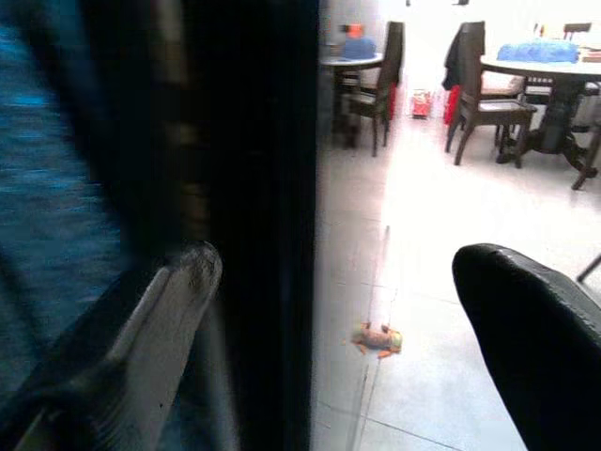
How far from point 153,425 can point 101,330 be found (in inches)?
0.81

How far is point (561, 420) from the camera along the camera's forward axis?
6.3 centimetres

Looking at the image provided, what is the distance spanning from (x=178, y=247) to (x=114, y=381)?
0.114 ft

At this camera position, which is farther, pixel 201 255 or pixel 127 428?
pixel 201 255

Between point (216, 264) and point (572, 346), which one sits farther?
point (216, 264)

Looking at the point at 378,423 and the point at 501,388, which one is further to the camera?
the point at 378,423

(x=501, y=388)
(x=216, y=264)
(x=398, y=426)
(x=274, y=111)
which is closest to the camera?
(x=501, y=388)

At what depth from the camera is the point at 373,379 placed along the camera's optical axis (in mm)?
1076

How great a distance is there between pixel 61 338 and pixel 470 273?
0.088 metres

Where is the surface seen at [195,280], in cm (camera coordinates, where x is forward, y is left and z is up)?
(8.7, 2.4, -1.3)

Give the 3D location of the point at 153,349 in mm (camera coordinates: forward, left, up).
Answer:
(65, 25, -22)

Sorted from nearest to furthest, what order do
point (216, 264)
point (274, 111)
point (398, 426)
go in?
1. point (216, 264)
2. point (274, 111)
3. point (398, 426)

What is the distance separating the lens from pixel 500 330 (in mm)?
81

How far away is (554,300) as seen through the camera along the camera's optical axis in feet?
0.218

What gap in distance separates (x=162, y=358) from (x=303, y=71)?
0.399ft

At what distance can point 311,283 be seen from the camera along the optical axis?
0.681 ft

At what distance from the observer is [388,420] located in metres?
0.963

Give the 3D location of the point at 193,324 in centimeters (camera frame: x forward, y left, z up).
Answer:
(8.8, 2.4, -2.4)

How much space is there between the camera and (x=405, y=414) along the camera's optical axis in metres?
0.975

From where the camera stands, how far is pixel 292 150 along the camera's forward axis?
0.166 m

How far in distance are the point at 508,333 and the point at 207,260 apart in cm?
7.0

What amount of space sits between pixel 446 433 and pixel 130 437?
3.511 ft

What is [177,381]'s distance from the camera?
0.077 metres
